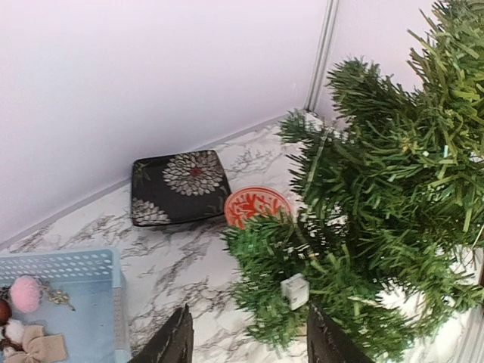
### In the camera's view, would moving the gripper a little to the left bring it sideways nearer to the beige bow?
yes

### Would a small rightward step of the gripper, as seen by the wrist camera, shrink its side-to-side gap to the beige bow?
no

